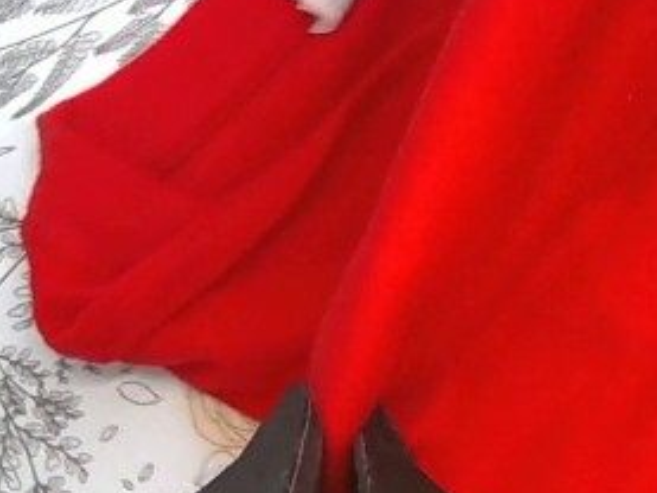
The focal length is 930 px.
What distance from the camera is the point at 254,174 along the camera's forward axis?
0.220 meters

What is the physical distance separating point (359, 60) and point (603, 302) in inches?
3.60

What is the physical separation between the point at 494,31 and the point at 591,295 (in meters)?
0.059

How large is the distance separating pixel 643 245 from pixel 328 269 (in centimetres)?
7.2

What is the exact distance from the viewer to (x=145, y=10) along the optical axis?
0.237 meters

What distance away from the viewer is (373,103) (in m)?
0.223

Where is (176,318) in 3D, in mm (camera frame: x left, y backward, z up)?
(34, -206, -16)

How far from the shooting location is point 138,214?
21.6 cm

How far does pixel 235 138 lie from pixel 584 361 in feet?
0.324

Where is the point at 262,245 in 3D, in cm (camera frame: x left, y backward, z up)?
(1.5, -21.3, 0.0)

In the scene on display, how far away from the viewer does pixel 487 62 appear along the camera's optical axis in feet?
0.418

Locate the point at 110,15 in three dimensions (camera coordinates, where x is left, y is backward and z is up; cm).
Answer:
(5.5, -23.7, 5.8)

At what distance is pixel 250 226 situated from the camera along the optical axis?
211mm

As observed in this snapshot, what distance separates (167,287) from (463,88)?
98 millimetres

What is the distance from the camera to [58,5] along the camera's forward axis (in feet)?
0.779

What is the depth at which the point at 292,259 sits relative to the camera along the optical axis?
213 millimetres

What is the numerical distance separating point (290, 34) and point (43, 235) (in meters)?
0.076

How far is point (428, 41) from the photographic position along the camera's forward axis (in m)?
0.225
